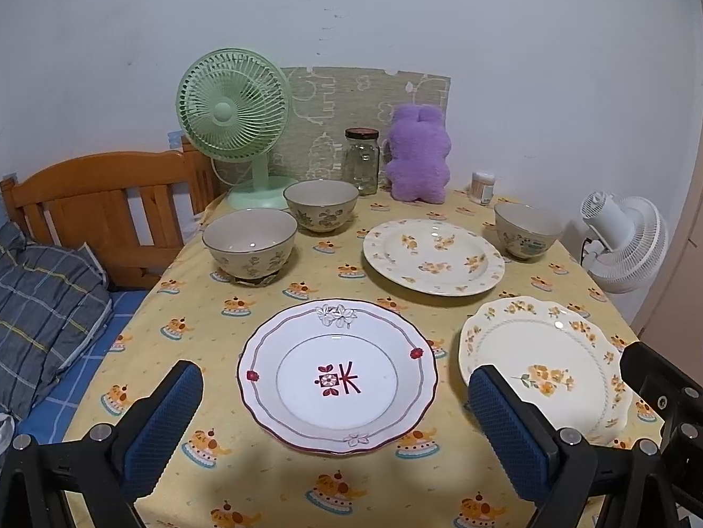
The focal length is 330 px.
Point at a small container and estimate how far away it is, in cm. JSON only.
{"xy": [362, 140], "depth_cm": 63.0}
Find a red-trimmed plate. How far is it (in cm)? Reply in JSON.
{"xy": [338, 377], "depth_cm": 29.9}
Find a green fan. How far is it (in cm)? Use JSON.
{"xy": [233, 99], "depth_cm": 46.2}
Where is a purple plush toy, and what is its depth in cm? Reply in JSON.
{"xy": [418, 171], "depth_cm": 63.6}
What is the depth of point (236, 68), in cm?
43.6
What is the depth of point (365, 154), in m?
0.641
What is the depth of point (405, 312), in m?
0.385
